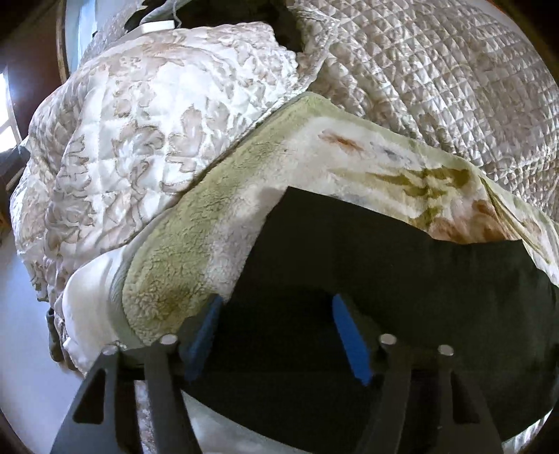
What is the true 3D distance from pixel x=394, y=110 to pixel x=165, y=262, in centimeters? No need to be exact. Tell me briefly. The 3D distance between pixel x=394, y=110 and pixel x=165, y=262 comes to 47 cm.
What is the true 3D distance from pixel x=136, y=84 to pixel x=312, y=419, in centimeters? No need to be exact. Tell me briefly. The 3D distance between pixel x=136, y=84 and pixel x=312, y=419 comes to 25 cm.
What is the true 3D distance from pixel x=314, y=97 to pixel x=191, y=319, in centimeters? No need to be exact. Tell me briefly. The 3D distance between pixel x=314, y=97 and pixel x=191, y=319 comes to 41 cm.
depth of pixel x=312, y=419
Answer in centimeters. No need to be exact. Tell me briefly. The range from the camera to pixel x=312, y=419 is 8 cm.
